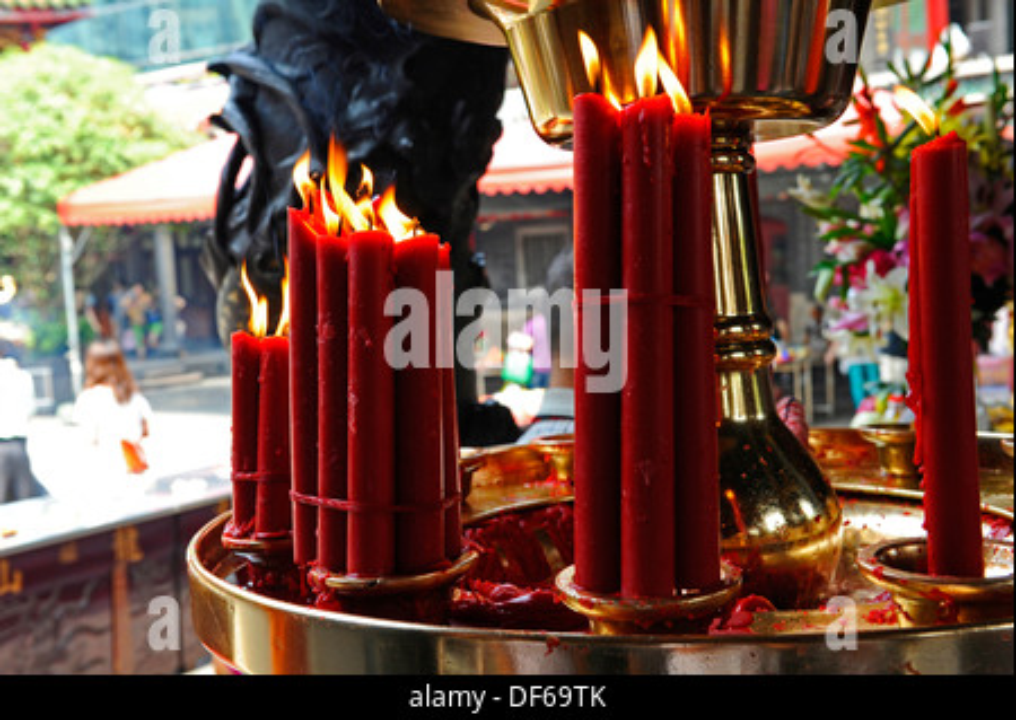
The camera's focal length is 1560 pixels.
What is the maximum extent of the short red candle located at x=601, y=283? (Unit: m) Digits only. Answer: 0.228
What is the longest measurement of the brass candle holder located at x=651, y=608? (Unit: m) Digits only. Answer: 0.077
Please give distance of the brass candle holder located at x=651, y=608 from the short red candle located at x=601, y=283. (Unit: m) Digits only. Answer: 0.148
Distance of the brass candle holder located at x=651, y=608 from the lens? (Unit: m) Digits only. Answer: 0.689
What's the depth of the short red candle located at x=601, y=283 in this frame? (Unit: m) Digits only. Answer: 0.710
